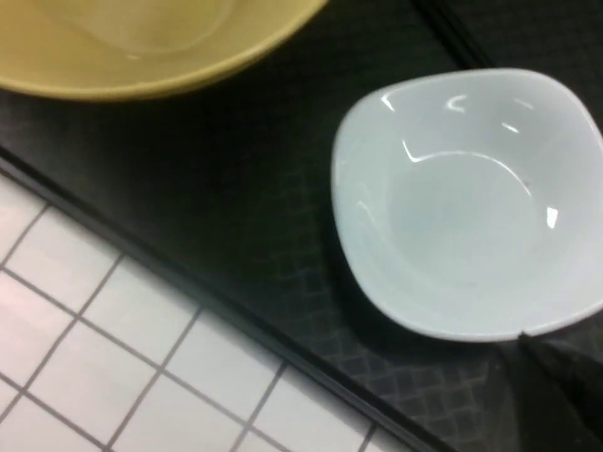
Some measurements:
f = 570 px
[INFO] camera-to-point at <450, 41> distance: 32cm
[INFO] camera-to-point at <542, 83> distance: 27cm
[INFO] camera-to-point at <74, 345> distance: 27cm
[INFO] camera-to-point at <479, 282> distance: 26cm
[INFO] camera-to-point at <273, 236> distance: 28cm
[INFO] camera-to-point at <346, 164> distance: 26cm
